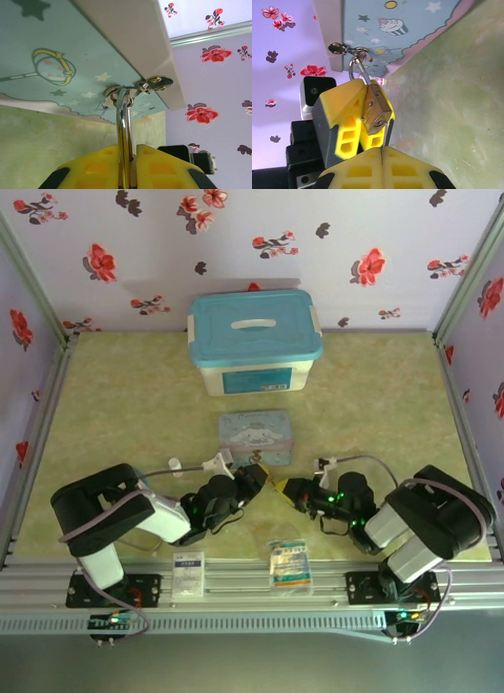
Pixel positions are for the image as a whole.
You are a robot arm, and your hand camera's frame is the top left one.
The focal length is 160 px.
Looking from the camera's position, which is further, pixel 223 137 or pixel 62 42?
pixel 223 137

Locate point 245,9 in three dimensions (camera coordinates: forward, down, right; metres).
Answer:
(0.591, -0.326, 0.461)

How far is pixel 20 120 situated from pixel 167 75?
0.101 metres

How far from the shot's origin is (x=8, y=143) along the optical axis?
9.7 cm

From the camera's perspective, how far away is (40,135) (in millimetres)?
118

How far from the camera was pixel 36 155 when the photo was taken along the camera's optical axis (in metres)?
0.114

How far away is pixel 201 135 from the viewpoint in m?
0.601

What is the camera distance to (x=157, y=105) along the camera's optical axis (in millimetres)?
124

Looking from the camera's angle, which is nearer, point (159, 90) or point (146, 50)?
point (146, 50)

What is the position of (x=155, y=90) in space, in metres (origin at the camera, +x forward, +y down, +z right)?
(0.091, -0.002, 0.017)

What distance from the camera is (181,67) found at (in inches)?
28.55

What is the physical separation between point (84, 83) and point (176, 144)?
63.5 centimetres

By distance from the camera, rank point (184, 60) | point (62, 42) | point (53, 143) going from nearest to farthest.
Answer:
point (62, 42) < point (53, 143) < point (184, 60)

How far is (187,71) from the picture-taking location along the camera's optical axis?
0.707 m

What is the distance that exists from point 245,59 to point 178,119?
367 millimetres

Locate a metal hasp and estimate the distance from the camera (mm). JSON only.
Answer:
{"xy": [156, 82], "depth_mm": 77}

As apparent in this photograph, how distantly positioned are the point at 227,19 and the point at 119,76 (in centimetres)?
77.5

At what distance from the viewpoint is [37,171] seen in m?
0.114
